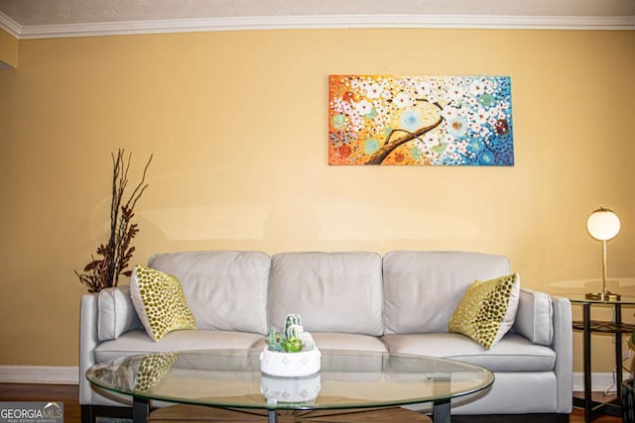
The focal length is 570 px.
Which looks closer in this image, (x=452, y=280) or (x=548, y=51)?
(x=452, y=280)

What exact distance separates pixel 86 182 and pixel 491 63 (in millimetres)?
2965

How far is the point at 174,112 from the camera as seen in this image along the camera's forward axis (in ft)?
13.1

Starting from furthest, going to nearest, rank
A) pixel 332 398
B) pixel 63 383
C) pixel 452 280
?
pixel 63 383
pixel 452 280
pixel 332 398

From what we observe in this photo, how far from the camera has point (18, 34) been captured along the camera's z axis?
4109mm

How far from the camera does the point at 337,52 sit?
13.0ft

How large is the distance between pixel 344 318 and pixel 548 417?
1.15m

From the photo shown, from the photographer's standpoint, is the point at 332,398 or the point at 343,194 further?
the point at 343,194

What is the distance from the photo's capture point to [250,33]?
400 centimetres

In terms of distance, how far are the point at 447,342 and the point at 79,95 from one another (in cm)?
306

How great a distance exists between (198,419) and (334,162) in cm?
201

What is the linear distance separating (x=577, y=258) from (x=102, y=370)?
309 cm

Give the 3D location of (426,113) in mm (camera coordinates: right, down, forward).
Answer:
(743, -672, 3867)

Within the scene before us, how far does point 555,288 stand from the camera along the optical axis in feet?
12.4

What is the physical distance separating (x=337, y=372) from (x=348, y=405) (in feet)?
1.42

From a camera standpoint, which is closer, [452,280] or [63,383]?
[452,280]

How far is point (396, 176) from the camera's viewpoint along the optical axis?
3871mm

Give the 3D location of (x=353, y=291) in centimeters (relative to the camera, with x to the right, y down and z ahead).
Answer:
(21, 47, 329)

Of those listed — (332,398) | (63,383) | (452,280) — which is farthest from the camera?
(63,383)

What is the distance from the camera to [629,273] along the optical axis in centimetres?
379

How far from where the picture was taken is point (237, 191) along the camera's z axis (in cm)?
392

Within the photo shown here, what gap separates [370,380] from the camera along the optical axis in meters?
1.95

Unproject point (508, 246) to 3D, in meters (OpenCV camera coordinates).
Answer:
(1.29, 0.23, 3.82)
